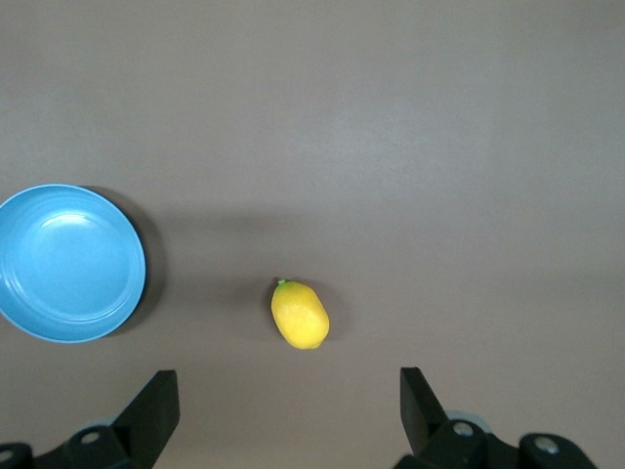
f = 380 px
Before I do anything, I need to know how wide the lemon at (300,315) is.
Around 6.1 cm.
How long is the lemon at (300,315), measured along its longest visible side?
Around 9.2 cm.
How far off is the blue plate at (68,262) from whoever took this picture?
Around 47.5 cm.
